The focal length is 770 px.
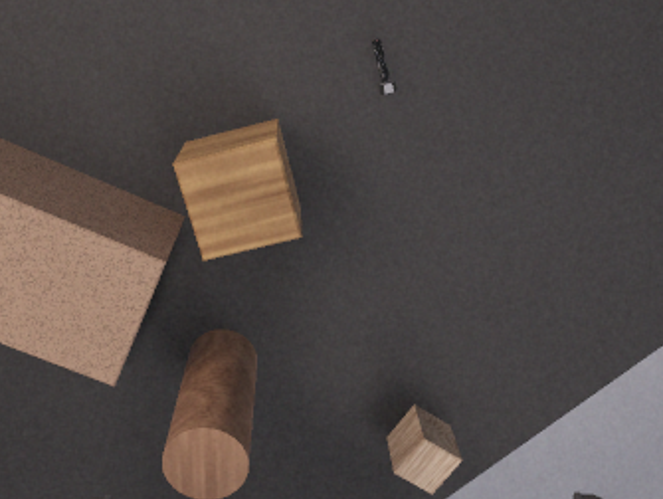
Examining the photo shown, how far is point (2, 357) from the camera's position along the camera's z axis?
0.369m

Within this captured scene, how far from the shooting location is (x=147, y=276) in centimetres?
29.4

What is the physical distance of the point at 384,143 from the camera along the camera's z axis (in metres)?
0.343

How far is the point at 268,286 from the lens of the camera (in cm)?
36.3

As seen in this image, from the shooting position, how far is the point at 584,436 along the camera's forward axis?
136.8cm

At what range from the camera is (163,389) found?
0.379 m

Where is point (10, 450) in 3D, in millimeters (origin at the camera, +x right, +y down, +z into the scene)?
(-167, 105, 387)

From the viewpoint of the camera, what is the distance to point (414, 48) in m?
0.330

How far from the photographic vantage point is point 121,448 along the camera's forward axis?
39.0 cm

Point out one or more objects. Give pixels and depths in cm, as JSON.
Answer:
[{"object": "cube", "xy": [240, 191], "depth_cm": 30.3}, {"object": "block", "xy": [424, 450], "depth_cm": 36.1}, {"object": "cylinder", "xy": [212, 418], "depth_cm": 29.5}, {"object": "bolt", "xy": [382, 68], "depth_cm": 32.7}, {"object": "box", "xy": [0, 242], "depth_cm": 28.7}]
